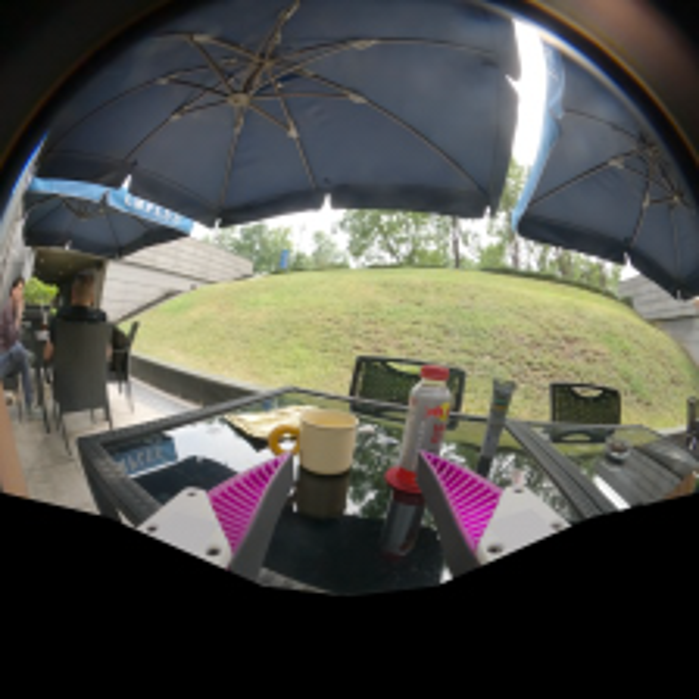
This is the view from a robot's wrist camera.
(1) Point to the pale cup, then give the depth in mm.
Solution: (326, 457), 378 mm
